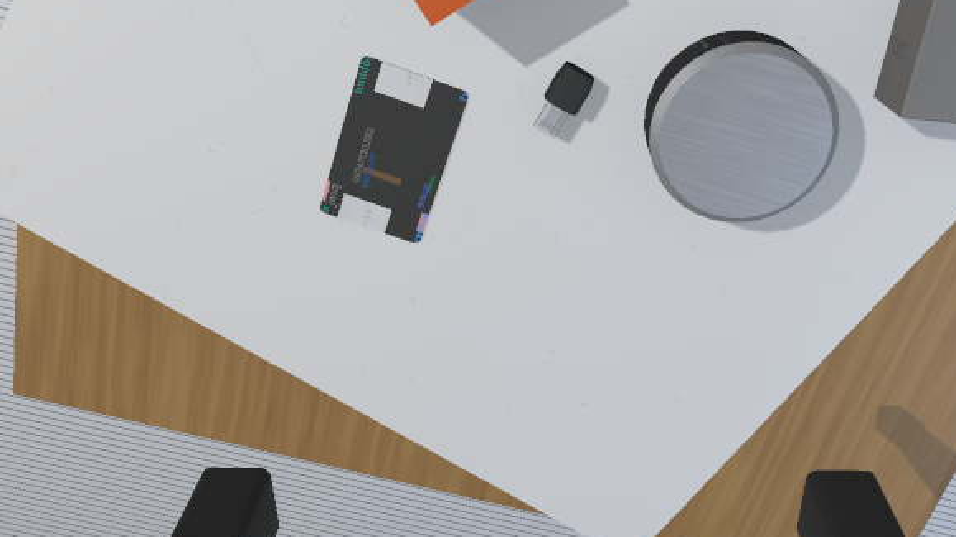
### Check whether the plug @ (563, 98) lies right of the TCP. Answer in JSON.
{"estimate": true}

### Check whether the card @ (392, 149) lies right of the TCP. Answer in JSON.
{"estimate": false}

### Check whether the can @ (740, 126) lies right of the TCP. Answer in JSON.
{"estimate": true}

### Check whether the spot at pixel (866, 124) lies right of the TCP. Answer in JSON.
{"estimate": true}

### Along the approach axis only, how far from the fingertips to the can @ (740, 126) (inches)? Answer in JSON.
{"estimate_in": 10.3}

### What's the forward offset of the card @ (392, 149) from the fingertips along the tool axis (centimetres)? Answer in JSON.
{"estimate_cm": 29.7}

